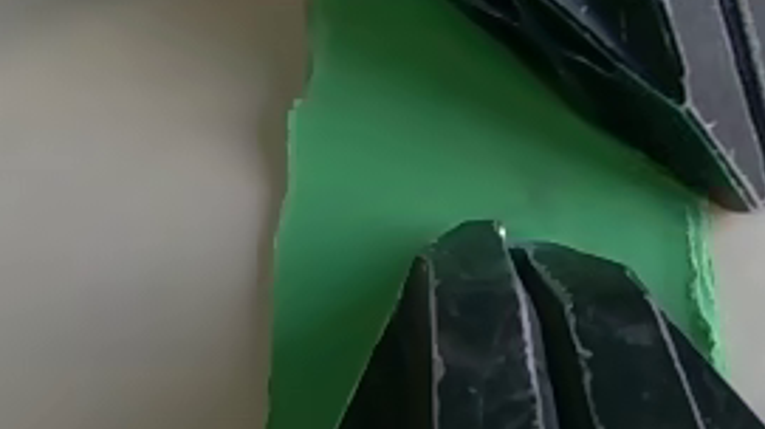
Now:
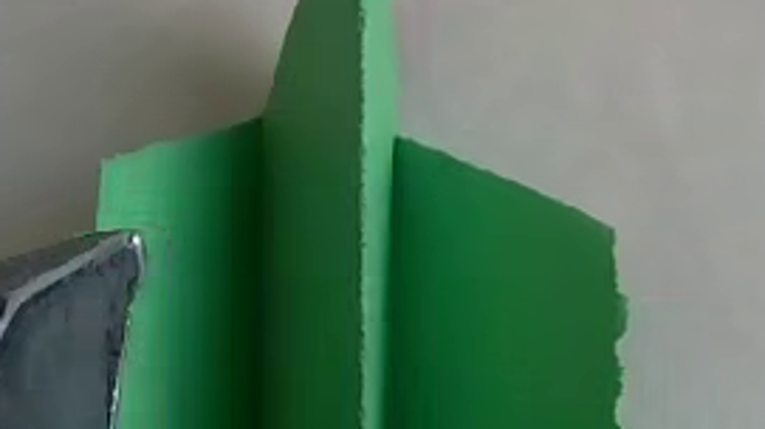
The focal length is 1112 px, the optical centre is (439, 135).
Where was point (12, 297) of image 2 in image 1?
on the gripper
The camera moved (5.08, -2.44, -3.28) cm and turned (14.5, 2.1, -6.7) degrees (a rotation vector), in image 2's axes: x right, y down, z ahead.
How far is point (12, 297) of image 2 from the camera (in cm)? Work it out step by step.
Same point in image 1: it moves with the camera, so can't triangulate
Estimated depth ~ 7.7 cm
